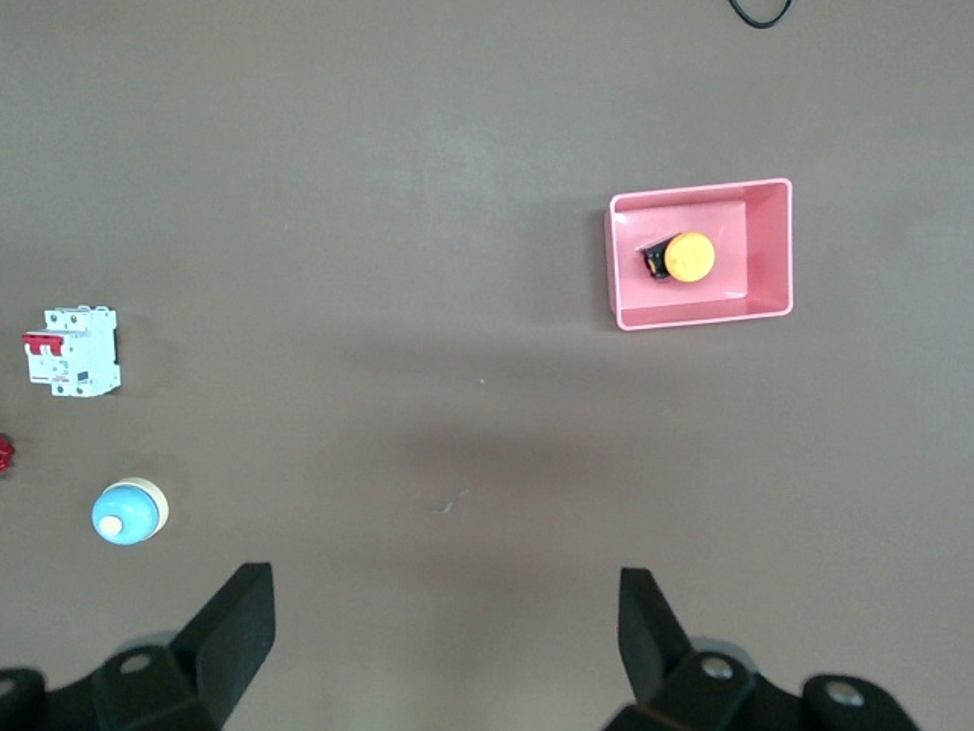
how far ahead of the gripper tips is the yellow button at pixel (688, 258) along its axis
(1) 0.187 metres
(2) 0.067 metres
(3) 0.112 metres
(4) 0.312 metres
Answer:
4
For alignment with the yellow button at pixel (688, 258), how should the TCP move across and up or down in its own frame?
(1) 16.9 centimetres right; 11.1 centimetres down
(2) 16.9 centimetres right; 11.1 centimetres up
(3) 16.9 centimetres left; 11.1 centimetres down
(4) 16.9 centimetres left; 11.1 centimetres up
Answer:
2
